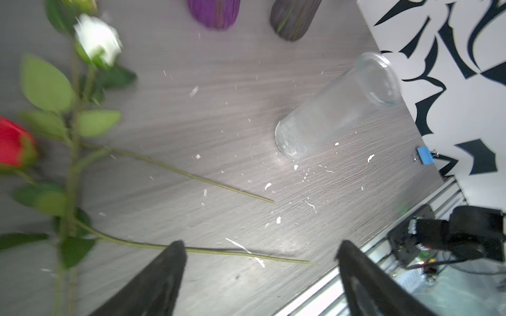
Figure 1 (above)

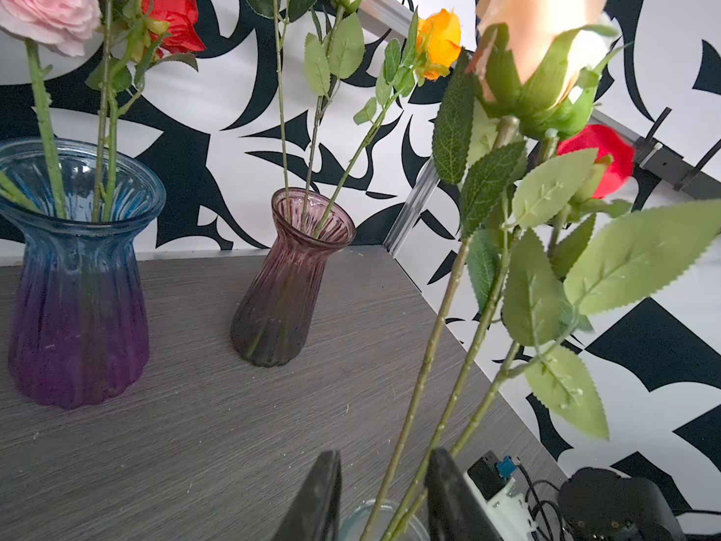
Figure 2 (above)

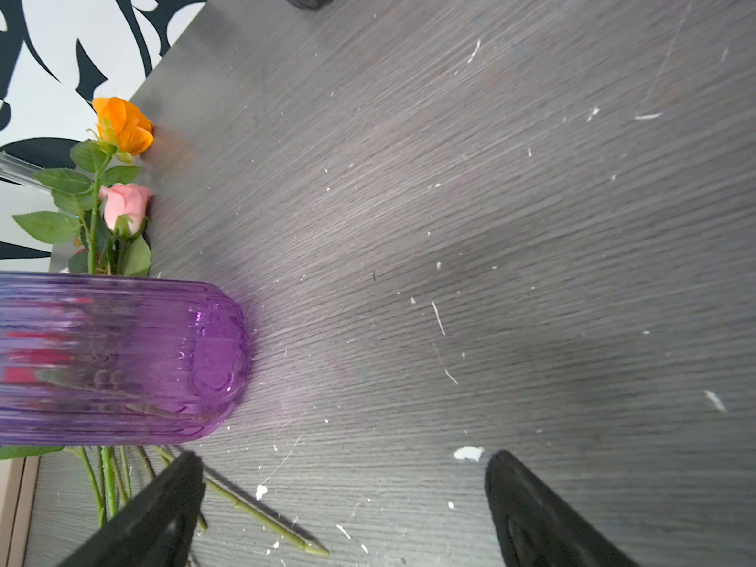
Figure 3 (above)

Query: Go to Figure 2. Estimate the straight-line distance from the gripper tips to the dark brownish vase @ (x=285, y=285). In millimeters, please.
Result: approximately 318 mm
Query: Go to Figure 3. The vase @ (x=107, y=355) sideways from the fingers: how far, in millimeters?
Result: left by 131 mm
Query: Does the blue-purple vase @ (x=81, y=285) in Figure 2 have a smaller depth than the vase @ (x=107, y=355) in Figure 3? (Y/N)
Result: N
